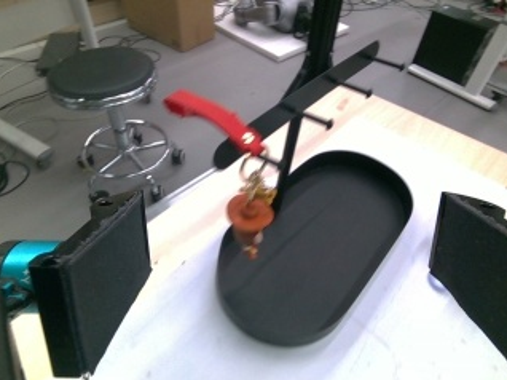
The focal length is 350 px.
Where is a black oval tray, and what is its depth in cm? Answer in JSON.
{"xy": [289, 291], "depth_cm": 38.0}
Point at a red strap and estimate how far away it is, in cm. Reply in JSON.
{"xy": [185, 104], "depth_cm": 26.4}
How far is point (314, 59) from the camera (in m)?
1.388
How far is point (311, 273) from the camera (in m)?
0.395
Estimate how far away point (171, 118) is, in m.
1.618
